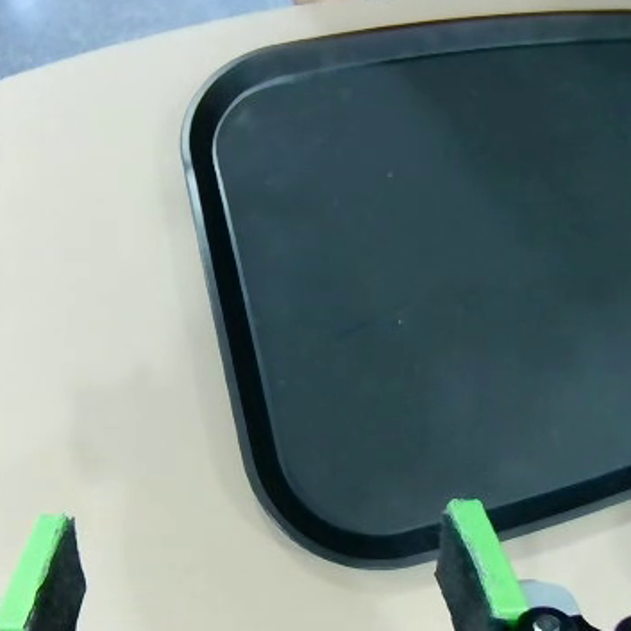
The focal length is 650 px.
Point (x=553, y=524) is 1.6 cm above the table.
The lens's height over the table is 28.7 cm.
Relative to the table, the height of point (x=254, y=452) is 1.7 cm.
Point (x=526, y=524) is 1.6 cm above the table.
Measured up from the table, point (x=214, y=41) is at 0.0 cm.
